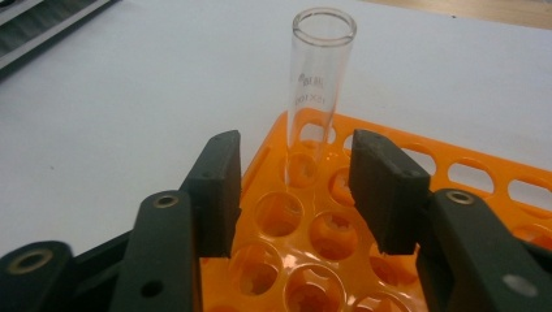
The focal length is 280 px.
- the orange rack at (440, 170) distance to camera: 0.118 metres
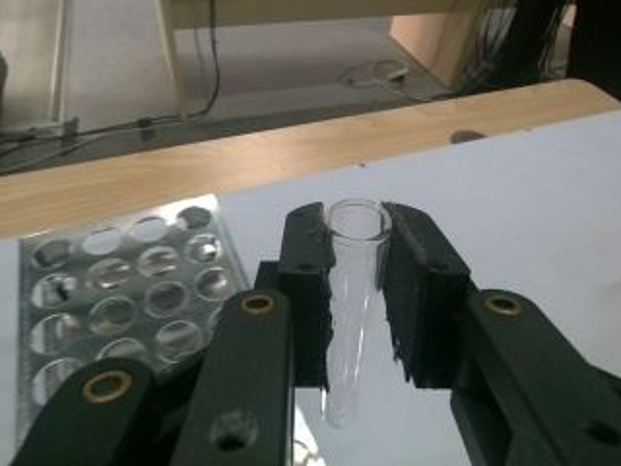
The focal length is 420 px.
- the metal rack at (121, 292) distance to camera: 0.196 metres
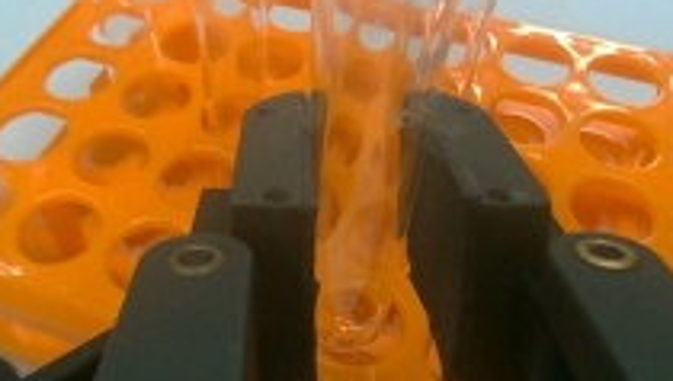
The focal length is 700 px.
- point (280, 366) distance to camera: 0.083 metres
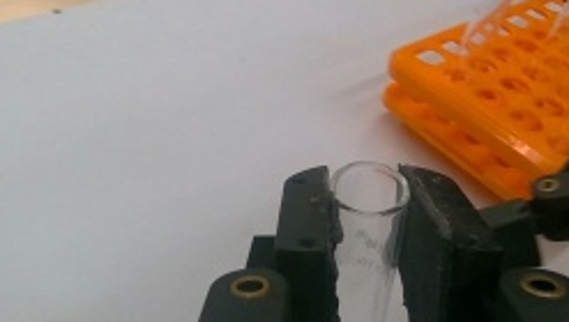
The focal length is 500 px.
- point (560, 106) distance to camera: 0.265 metres
